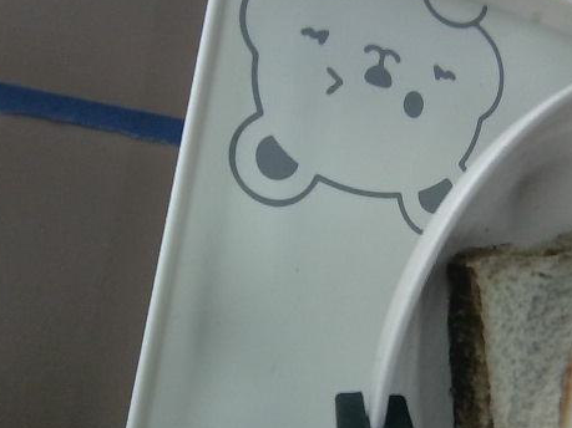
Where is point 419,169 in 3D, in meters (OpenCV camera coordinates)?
(0.055, -0.018, 0.237)

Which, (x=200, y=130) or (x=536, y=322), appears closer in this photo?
(x=536, y=322)

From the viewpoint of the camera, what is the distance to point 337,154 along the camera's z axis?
0.228 metres

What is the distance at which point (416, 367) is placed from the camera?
16.6 centimetres

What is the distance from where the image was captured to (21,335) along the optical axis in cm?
20.0

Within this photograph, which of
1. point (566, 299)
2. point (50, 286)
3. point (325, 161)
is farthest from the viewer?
point (325, 161)

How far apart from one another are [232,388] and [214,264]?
47 millimetres

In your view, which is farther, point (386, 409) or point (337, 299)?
point (337, 299)

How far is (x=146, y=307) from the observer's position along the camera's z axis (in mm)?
211

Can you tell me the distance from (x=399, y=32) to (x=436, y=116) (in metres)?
0.037

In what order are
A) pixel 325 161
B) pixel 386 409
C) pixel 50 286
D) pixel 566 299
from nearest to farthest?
1. pixel 386 409
2. pixel 566 299
3. pixel 50 286
4. pixel 325 161

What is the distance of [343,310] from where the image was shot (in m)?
0.228

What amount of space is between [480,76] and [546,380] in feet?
0.443

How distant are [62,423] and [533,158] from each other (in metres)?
0.178

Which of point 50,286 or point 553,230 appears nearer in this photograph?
point 553,230

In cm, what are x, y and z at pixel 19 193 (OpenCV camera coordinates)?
(-8.9, -0.7, 20.1)

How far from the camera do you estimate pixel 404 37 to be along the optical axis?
0.773 feet

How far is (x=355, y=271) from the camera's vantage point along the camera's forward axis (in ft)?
0.755

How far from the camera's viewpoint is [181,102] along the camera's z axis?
21.5 centimetres

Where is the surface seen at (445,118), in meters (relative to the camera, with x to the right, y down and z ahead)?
(0.067, -0.040, 0.240)

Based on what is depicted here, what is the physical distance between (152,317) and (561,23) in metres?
0.215

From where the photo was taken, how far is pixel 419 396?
168 millimetres

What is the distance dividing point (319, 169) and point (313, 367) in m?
0.078
